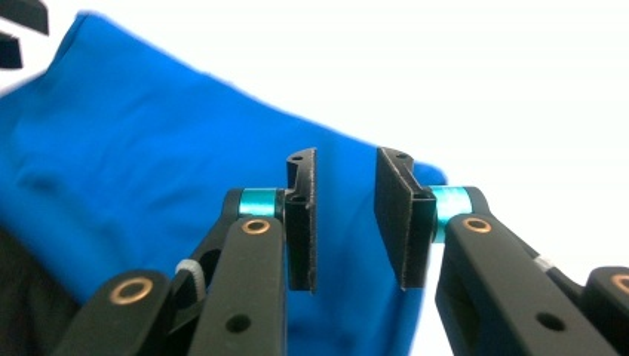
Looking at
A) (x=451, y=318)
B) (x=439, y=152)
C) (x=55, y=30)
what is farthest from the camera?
(x=55, y=30)

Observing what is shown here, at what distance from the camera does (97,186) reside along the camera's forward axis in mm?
197

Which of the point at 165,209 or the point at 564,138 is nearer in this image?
the point at 165,209

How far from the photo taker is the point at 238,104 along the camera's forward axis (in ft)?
0.769

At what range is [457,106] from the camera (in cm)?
23.4

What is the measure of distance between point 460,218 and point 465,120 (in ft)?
0.570

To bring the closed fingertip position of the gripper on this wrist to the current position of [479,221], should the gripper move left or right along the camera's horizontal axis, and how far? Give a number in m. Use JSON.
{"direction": "right", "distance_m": 0.028}

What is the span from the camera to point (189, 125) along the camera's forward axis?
8.87 inches

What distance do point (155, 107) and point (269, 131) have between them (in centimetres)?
9.1

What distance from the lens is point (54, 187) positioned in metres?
0.197

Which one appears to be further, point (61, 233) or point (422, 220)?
point (61, 233)

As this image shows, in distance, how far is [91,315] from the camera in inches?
1.93

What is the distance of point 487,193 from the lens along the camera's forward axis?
183 mm

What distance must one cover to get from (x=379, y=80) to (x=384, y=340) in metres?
0.191

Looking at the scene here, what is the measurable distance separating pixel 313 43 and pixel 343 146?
0.146 metres

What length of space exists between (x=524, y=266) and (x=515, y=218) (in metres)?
0.134

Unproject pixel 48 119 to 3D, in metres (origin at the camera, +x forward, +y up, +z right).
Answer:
(0.237, 0.043, -0.197)

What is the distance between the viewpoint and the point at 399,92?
0.247 meters

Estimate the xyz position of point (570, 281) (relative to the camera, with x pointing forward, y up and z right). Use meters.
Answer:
(0.062, -0.020, 0.050)

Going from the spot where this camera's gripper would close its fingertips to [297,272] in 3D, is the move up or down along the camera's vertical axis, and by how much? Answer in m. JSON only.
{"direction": "down", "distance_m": 0.020}

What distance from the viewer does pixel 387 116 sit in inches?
9.03

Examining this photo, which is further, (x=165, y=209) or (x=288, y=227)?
(x=165, y=209)

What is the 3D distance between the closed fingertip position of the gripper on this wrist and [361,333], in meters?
0.070

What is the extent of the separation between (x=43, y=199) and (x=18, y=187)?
21 millimetres

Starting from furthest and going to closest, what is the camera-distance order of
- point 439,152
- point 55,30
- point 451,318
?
point 55,30
point 439,152
point 451,318

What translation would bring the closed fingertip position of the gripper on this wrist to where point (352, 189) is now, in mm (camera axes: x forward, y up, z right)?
(70, 0, 13)

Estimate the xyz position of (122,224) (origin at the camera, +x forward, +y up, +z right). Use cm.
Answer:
(17.9, -2.6, -10.7)
